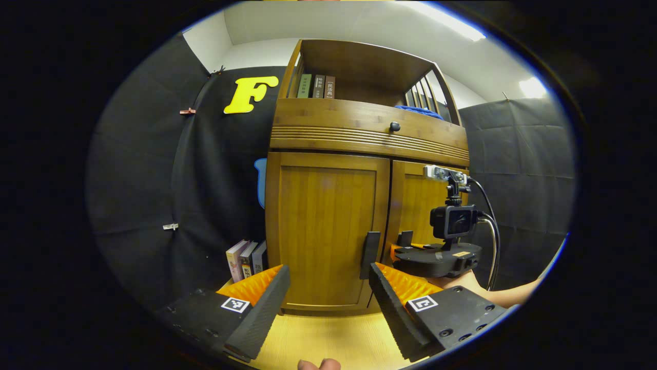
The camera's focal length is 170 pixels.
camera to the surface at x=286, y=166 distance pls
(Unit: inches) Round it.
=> 14 inches
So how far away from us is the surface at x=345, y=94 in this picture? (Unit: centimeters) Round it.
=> 74 centimeters
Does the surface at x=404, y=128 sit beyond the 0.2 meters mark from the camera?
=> yes
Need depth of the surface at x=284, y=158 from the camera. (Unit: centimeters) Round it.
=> 35 centimeters
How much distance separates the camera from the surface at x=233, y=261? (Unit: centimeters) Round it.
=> 46 centimeters
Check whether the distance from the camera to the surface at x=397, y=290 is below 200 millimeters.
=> yes
